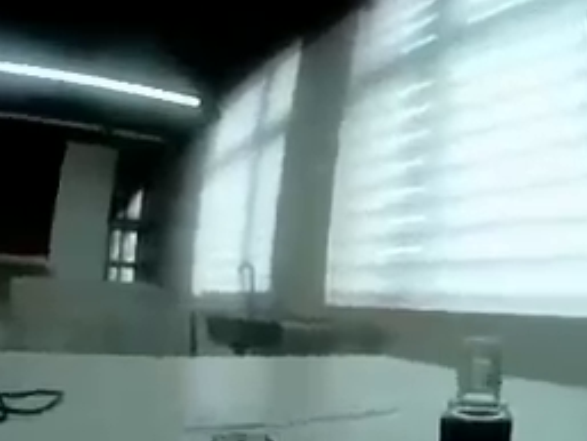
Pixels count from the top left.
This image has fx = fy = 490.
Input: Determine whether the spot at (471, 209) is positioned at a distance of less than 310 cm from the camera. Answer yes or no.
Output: yes
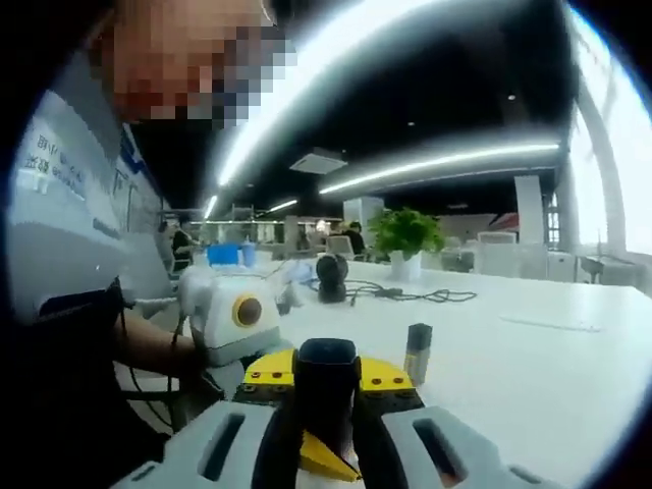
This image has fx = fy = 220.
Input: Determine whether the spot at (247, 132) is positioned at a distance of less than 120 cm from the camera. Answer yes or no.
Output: no
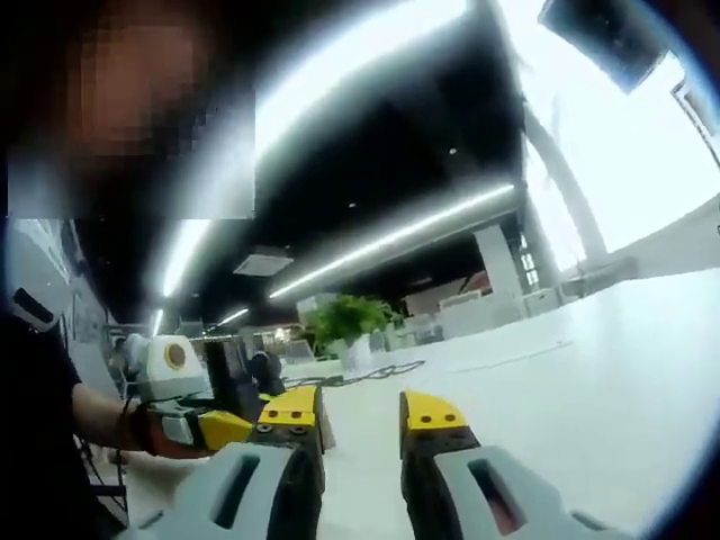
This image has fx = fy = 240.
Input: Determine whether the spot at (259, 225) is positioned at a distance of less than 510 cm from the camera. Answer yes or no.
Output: yes
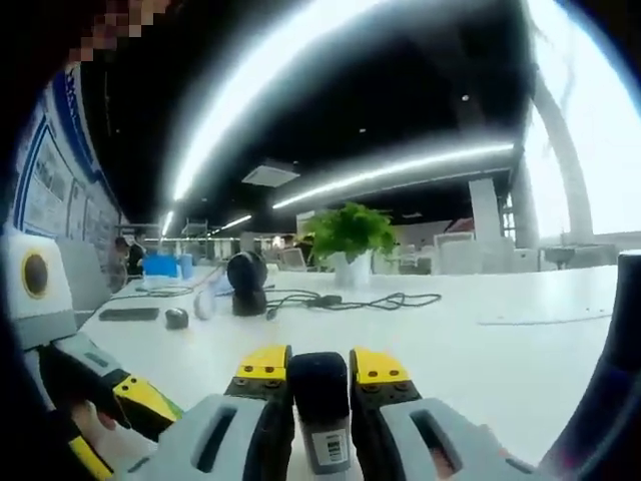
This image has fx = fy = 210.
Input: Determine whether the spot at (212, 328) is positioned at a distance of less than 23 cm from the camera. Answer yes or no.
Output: no
